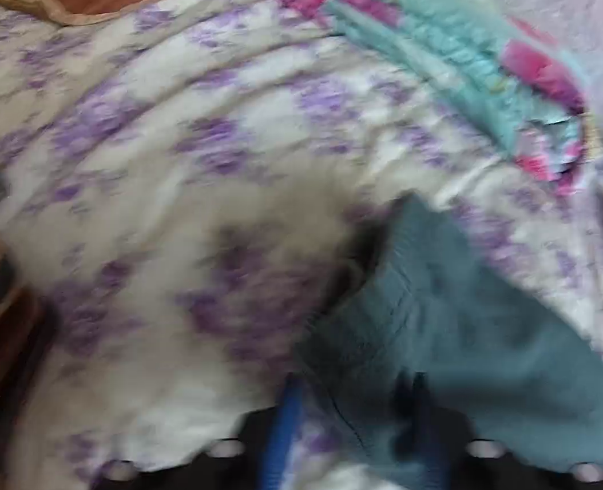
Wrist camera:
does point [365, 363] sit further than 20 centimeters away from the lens No.
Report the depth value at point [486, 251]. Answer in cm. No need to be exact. 21
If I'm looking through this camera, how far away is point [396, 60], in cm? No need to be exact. 33
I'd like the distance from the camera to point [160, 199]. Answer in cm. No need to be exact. 15
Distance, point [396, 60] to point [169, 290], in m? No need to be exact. 0.33
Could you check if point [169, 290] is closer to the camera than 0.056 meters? No.
